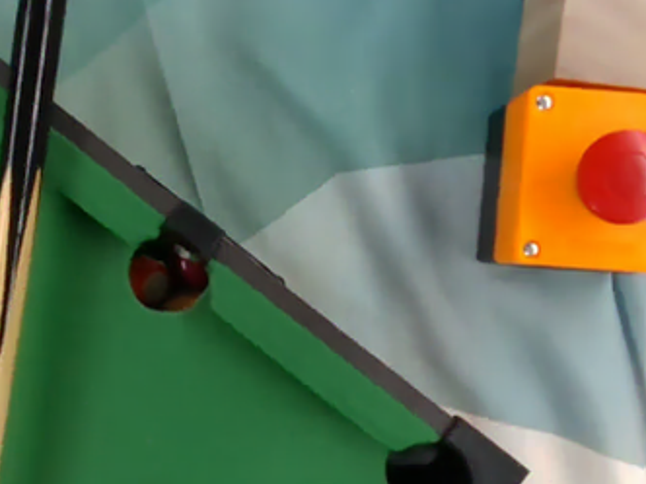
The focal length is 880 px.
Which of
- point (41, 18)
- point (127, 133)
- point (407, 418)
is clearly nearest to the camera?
point (41, 18)

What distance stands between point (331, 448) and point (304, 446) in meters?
0.012

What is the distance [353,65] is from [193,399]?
0.186m

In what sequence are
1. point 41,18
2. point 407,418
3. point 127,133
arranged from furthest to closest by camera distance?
1. point 127,133
2. point 407,418
3. point 41,18

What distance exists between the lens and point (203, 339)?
0.389 metres

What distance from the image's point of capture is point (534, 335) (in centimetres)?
45.6

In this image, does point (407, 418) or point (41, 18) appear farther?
point (407, 418)

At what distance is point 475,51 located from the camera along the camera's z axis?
1.498ft

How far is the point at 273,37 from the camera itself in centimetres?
44.6

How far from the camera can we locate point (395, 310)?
44.9cm

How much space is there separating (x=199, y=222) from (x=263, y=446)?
4.17 inches

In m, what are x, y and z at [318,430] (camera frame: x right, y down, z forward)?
(-0.002, 0.085, 0.393)

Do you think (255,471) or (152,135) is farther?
(152,135)

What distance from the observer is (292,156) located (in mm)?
445

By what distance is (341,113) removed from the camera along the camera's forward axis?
44.8 cm

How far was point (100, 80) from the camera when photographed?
0.436 meters

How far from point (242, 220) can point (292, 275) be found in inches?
1.48

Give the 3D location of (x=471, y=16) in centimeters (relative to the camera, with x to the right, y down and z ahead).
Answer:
(7.4, -11.3, 45.7)

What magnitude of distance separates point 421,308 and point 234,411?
0.378 ft

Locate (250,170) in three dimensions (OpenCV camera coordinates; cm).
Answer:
(-3.7, -3.6, 44.3)

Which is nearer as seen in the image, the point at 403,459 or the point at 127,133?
the point at 403,459

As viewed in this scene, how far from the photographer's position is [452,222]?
45.3 centimetres
